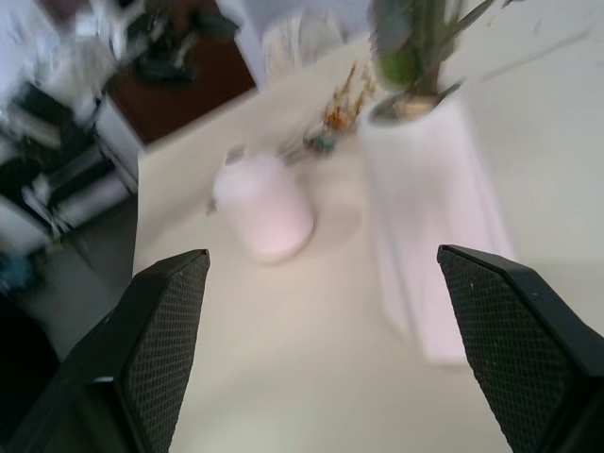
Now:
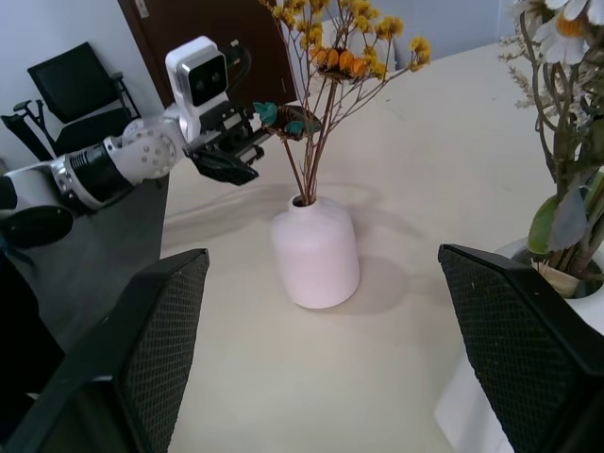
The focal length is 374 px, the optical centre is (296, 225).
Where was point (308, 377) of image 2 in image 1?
[275, 320]
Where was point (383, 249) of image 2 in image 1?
[337, 191]
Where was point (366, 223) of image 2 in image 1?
[319, 173]
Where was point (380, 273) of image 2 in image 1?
[336, 212]
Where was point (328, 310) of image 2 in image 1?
[290, 257]
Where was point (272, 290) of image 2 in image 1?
[236, 254]
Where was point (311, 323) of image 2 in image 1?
[275, 272]
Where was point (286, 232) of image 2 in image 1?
[224, 185]
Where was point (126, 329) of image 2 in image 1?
on the gripper
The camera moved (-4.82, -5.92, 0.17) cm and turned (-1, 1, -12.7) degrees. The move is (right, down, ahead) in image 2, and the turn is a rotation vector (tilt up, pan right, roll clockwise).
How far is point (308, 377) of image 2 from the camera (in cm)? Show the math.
Match in image 1: (275, 320)
Lens distortion: small
Corrected for the turn = (275, 320) rotated by (1, -1, 12.7) degrees = (249, 306)
Disparity in y = 306 - 377 = -71 px
Pixels from centre = 306 - 225 = 81 px
Depth = (focal length × move down - pixels from centre × move ahead) / disparity = (374 × (-5.92) - 81 × 0.17) / (-71) = (-2214.08 - 13.77) / (-71) = -2227.85 / (-71) = 31.4 cm
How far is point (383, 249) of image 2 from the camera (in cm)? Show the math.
Match in image 1: (337, 191)
Lens distortion: small
Corrected for the turn = (337, 191) rotated by (1, -1, 12.7) degrees = (338, 194)
Disparity in y = 194 - 249 = -55 px
Pixels from centre = 194 - 225 = -31 px
Depth = (focal length × move down - pixels from centre × move ahead) / disparity = (374 × (-5.92) - (-31) × 0.17) / (-55) = (-2214.08 - (-5.27)) / (-55) = -2208.81 / (-55) = 40.2 cm
